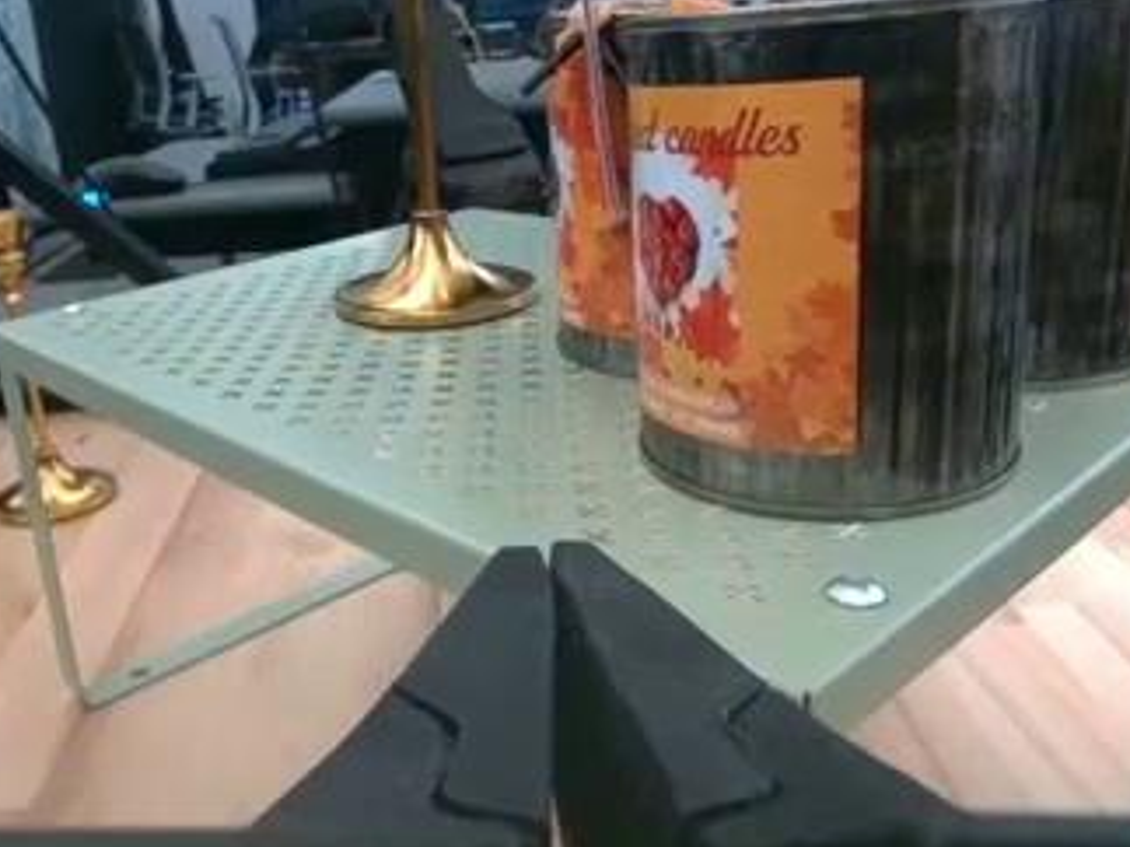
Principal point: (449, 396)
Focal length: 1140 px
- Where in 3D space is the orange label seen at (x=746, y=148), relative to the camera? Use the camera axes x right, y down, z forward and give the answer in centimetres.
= (4.5, -3.8, 17.0)
